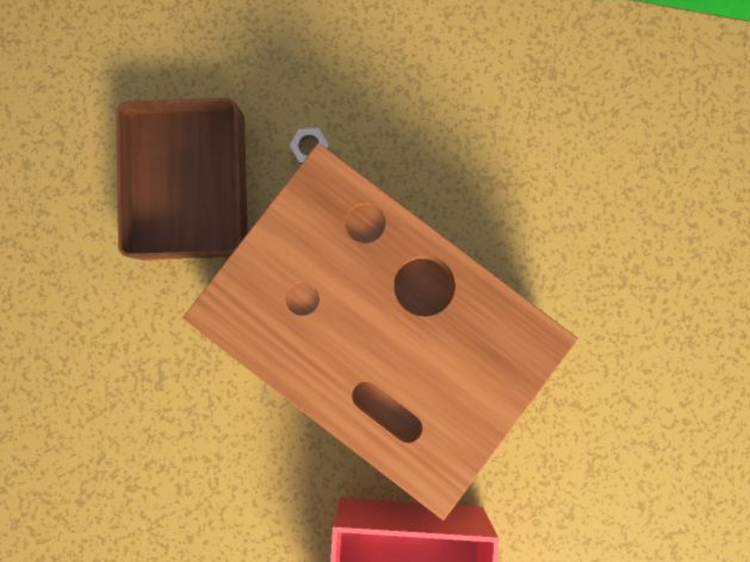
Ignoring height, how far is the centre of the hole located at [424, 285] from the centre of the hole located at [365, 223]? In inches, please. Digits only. 1.6
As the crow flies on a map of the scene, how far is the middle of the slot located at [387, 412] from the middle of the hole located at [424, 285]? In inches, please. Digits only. 2.4
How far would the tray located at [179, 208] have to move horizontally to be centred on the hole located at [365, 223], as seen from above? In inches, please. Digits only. 4.3
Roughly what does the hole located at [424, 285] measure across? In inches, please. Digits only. 1.1
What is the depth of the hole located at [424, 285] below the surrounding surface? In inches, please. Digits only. 0.8
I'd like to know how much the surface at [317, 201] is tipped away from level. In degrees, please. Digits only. 0
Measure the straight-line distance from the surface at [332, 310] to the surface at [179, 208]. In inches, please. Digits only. 5.1
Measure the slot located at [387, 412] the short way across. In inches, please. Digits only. 0.5
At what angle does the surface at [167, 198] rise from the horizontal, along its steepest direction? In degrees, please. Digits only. 0
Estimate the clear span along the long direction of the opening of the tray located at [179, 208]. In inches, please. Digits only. 3.3
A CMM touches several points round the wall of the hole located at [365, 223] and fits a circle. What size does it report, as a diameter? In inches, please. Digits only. 0.8
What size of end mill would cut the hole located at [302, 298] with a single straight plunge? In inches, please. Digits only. 0.6
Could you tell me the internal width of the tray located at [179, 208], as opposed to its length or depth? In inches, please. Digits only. 2.5
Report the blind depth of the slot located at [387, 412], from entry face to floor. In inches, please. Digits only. 0.5
